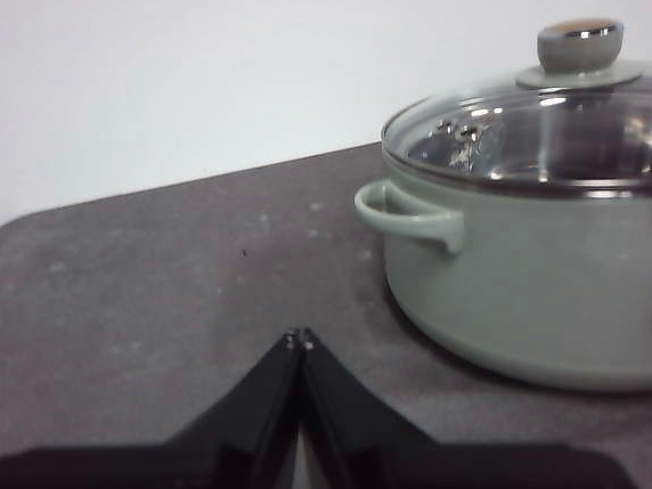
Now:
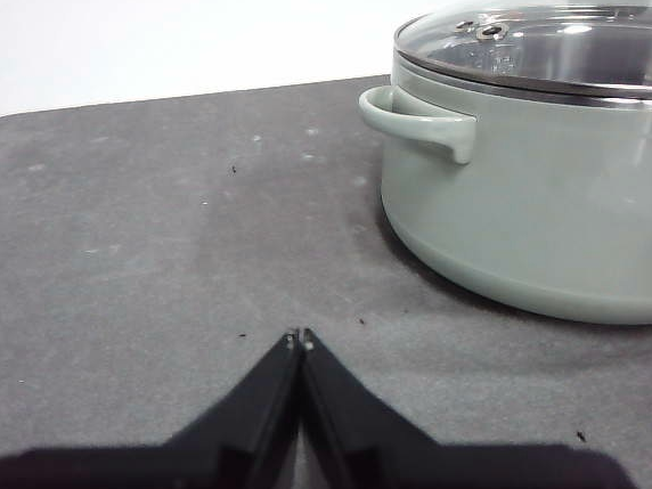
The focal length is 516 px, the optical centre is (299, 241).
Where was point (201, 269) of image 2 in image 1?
[219, 361]
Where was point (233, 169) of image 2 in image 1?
[243, 252]
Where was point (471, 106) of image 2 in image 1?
[457, 202]
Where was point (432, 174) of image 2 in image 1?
[429, 261]
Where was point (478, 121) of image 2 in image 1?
[465, 216]
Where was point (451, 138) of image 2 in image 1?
[442, 233]
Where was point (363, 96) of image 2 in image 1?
[357, 196]
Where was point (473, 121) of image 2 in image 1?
[461, 216]
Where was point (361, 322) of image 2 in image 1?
hidden
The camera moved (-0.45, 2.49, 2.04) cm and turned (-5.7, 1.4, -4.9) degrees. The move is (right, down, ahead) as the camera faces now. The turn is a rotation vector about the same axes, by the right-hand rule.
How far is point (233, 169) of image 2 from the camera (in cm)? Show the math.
Same point in image 1: (243, 252)
Lens distortion: small
With the camera's turn undone = (243, 252) rotated by (5.7, -1.4, 4.9) degrees = (231, 195)
Shift in y = 195 - 169 = 26 px
Pixels from centre = 195 - 241 = -46 px
Depth = (focal length * move down - pixels from centre * move ahead) / shift = (516 * 2.49 - (-46) * 2.04) / 26 = (1284.84 - (-93.84)) / 26 = 1378.68 / 26 = 53.0 cm
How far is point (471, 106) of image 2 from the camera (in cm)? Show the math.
Same point in image 1: (457, 202)
Lens distortion: small
With the camera's turn undone = (457, 202) rotated by (5.7, -1.4, 4.9) degrees = (450, 164)
Shift in y = 164 - 106 = 58 px
Pixels from centre = 164 - 241 = -77 px
Depth = (focal length * move down - pixels from centre * move ahead) / shift = (516 * 2.49 - (-77) * 2.04) / 58 = (1284.84 - (-157.08)) / 58 = 1441.92 / 58 = 24.9 cm
